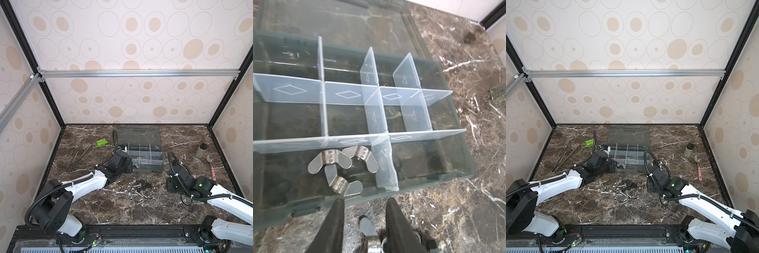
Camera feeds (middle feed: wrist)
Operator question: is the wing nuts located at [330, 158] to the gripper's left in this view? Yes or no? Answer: Yes.
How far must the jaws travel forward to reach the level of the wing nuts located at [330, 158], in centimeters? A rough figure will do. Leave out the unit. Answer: 8
